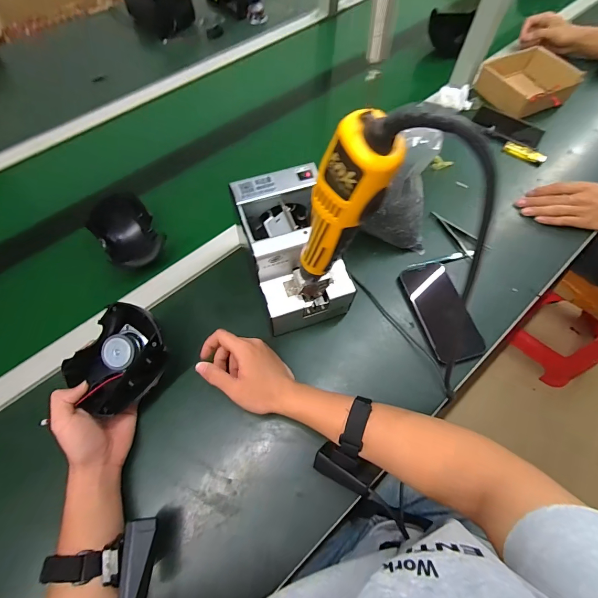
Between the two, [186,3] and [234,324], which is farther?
[186,3]

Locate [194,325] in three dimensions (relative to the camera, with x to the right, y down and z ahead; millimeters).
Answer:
(-157, 40, 519)

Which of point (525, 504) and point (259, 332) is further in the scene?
point (259, 332)

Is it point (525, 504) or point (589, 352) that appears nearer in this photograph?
point (525, 504)

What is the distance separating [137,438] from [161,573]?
153 mm

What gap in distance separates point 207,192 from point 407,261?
40.0cm

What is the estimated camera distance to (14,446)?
18.20 inches

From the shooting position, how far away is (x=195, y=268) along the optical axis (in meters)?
0.569

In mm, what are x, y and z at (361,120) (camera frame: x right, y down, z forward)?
(33, -95, 183)

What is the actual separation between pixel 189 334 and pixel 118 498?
0.217m

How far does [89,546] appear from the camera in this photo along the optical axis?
36.2cm

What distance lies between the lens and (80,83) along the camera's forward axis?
1062mm

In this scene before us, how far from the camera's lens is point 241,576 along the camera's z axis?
0.399 meters

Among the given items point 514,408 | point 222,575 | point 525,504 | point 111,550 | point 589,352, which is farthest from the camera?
point 514,408

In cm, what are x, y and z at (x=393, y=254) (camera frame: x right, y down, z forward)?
(16.2, -7.7, 58.7)

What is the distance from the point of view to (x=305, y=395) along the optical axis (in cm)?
42.4

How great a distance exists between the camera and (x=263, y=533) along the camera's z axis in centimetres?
42.2

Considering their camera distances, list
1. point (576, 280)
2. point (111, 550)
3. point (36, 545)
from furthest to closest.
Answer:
point (576, 280) > point (36, 545) > point (111, 550)

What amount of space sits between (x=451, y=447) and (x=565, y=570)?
120 mm

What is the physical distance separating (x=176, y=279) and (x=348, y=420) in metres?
0.347

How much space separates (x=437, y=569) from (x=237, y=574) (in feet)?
0.871

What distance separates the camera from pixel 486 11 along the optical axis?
0.671 m

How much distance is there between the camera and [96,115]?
2.394 feet
